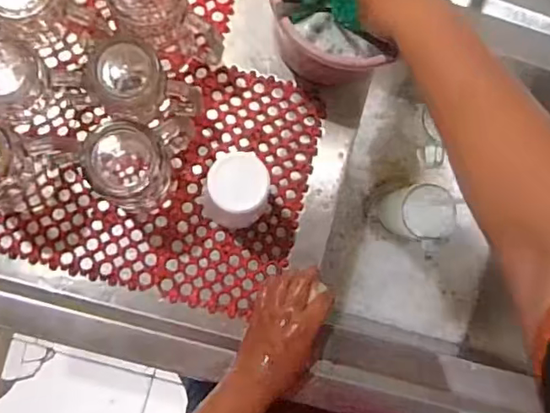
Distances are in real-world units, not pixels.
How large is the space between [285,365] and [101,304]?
23.1cm

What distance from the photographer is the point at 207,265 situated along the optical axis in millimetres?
659

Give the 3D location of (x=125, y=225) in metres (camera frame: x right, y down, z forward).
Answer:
(-0.183, 0.024, 0.647)

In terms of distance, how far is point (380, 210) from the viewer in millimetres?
1000

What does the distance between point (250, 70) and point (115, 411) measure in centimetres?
119.9

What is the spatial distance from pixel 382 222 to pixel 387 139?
0.502 ft

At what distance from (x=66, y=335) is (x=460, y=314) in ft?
2.222

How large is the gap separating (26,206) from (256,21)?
1.197 ft

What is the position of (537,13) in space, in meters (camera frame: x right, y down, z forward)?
(0.346, -0.255, 0.722)

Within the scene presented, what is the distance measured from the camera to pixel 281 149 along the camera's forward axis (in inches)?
26.73

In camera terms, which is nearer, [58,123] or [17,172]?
[17,172]

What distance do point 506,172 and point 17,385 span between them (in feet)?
4.946

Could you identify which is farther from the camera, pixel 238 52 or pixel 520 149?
pixel 238 52

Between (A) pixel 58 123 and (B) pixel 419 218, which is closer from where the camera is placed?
(A) pixel 58 123

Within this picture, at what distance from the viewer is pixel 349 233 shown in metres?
0.980

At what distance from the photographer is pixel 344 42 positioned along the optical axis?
24.79 inches

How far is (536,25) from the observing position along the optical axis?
73.1cm

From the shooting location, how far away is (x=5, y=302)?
60.8 centimetres

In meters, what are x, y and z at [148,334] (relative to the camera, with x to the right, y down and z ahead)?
(-0.153, 0.154, 0.640)

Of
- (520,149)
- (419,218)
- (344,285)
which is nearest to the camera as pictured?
(520,149)

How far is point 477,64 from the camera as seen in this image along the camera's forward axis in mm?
446

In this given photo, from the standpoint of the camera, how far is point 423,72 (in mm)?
468

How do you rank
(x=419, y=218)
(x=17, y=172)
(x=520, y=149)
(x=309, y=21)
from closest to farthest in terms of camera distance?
(x=520, y=149) < (x=17, y=172) < (x=309, y=21) < (x=419, y=218)
